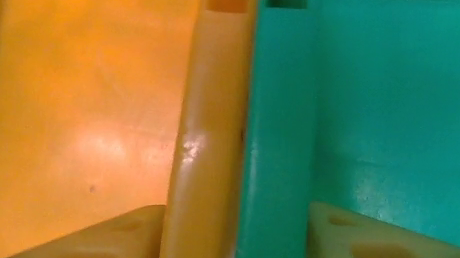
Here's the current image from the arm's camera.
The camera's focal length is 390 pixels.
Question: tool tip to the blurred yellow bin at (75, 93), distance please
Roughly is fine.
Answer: 8 cm.

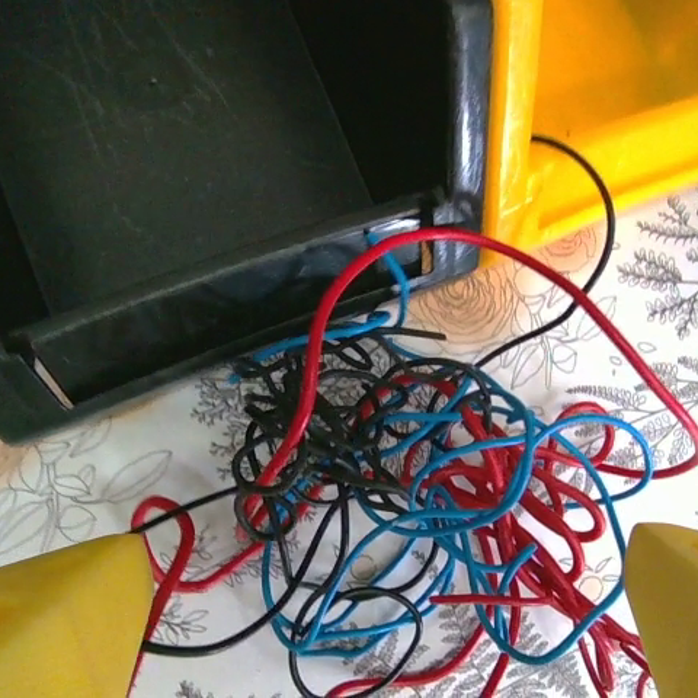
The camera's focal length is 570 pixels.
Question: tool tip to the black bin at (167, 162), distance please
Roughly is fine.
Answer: 13 cm.

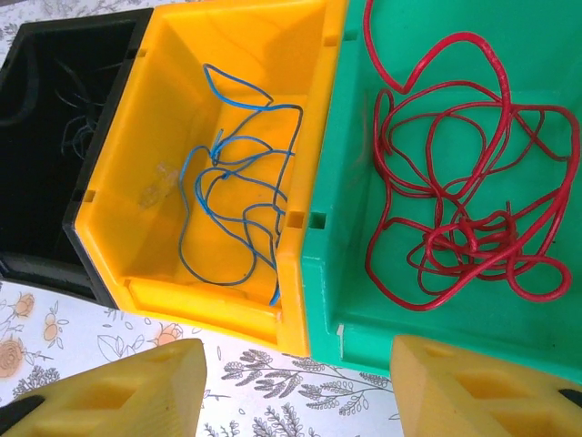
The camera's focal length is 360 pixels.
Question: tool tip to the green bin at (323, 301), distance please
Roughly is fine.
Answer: 6 cm.

